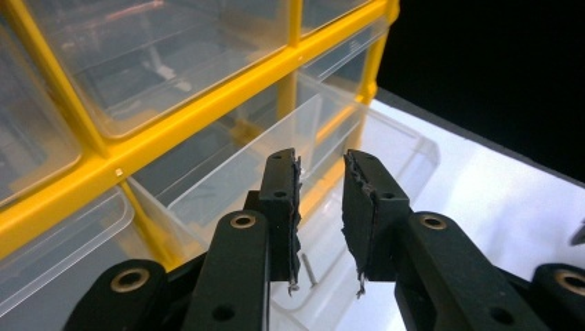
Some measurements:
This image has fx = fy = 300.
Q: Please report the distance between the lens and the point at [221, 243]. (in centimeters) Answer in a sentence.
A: The range from the camera to the point at [221, 243] is 6.7 centimeters.
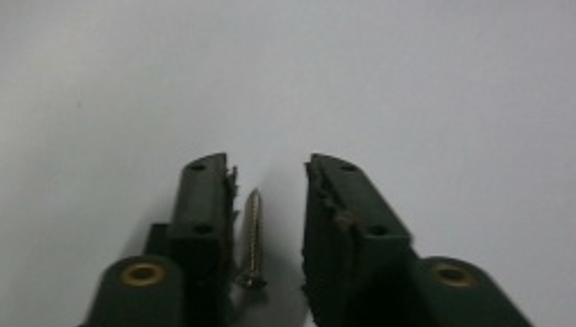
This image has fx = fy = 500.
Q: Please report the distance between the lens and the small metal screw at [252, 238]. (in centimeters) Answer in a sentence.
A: The range from the camera to the small metal screw at [252, 238] is 11.5 centimeters.
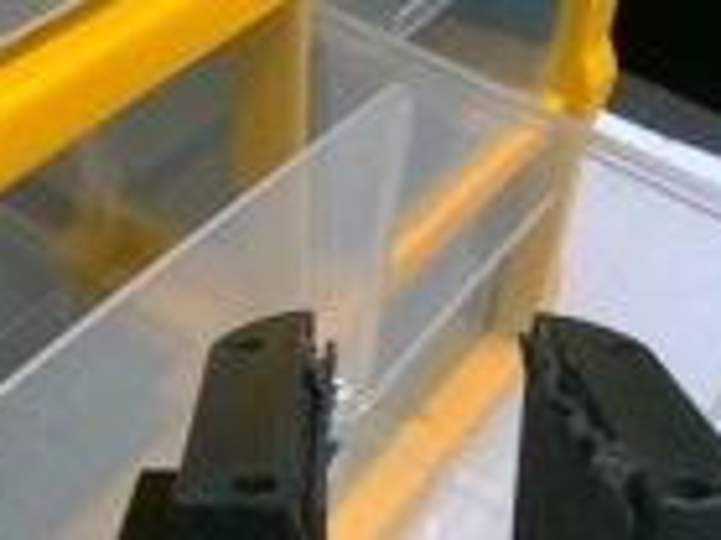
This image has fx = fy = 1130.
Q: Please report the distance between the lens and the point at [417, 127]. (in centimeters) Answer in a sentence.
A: The range from the camera to the point at [417, 127] is 18.8 centimeters.
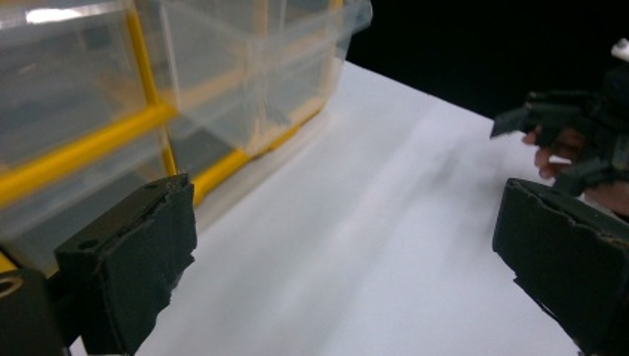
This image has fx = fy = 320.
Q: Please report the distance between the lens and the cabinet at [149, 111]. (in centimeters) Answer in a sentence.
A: The range from the camera to the cabinet at [149, 111] is 23.1 centimeters.
